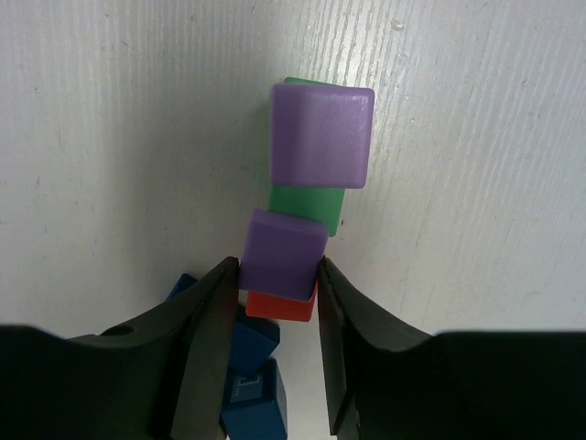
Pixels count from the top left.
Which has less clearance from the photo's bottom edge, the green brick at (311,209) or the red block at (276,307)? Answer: The red block.
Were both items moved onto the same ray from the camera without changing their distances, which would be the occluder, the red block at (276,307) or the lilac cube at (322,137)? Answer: The lilac cube.
